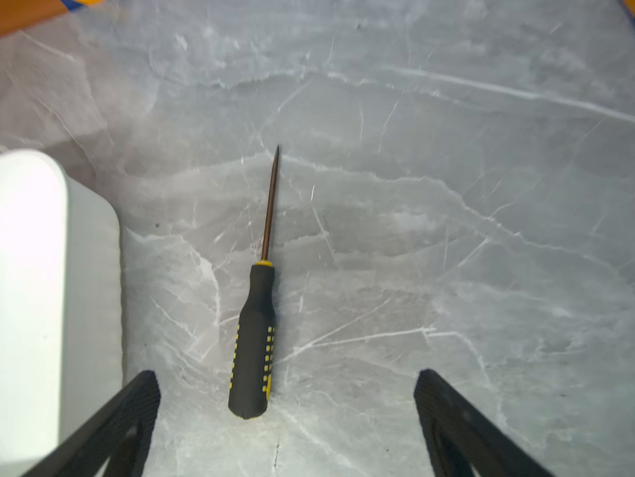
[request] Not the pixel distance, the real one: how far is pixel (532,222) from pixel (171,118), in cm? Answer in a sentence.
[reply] I get 31.6 centimetres.
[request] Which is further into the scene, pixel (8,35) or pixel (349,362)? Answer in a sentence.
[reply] Pixel (8,35), it's more distant.
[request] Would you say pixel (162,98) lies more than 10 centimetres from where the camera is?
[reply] yes
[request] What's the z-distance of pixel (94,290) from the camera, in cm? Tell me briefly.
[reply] Depth: 17.6 centimetres.
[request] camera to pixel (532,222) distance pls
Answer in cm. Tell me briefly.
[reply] About 20.6 centimetres from the camera.
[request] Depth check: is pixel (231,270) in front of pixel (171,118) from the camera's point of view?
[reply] yes
